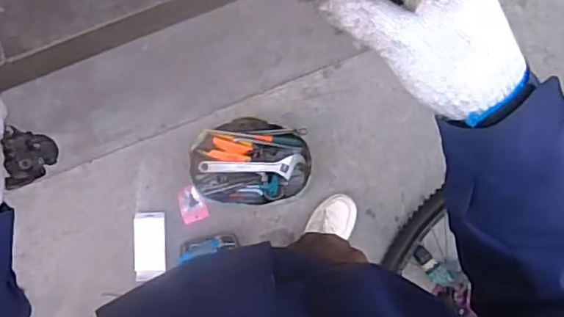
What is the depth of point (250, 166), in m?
1.422
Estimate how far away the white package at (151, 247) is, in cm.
144.6
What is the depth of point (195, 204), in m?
1.463
